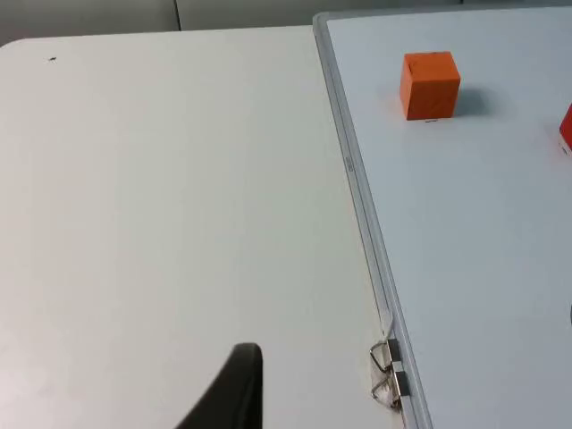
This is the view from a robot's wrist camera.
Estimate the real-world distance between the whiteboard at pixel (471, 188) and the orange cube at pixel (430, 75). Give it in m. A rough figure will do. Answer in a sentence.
The estimated distance from the orange cube at pixel (430, 75) to the whiteboard at pixel (471, 188) is 0.12 meters.
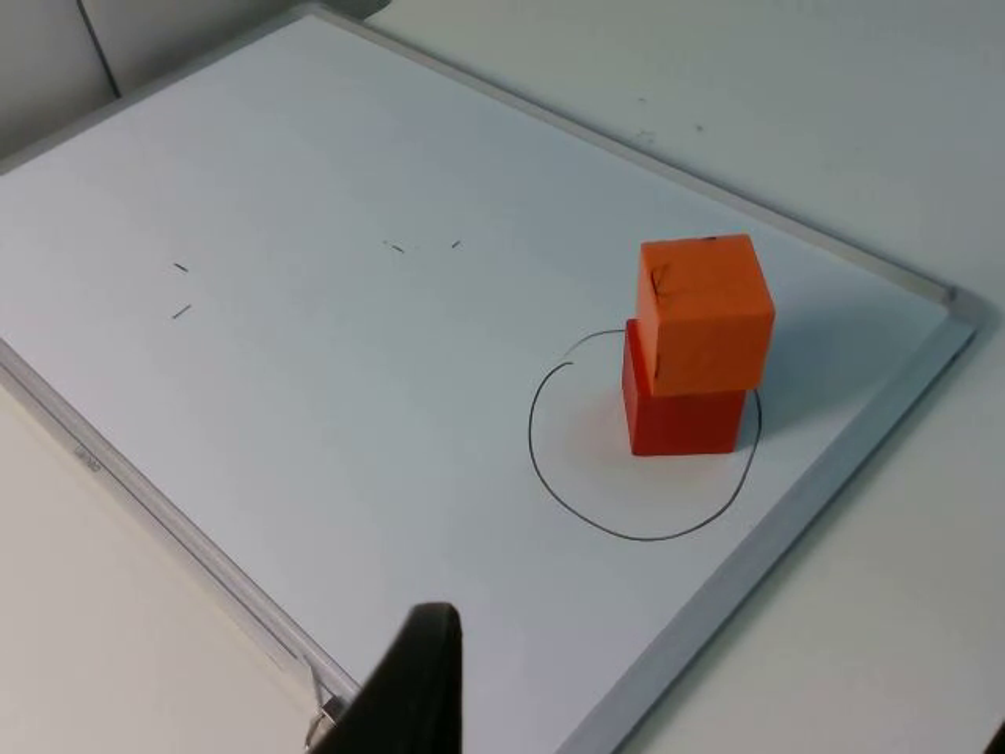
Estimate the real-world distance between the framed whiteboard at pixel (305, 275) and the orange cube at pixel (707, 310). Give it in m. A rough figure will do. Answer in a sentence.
The estimated distance from the orange cube at pixel (707, 310) to the framed whiteboard at pixel (305, 275) is 0.28 meters.
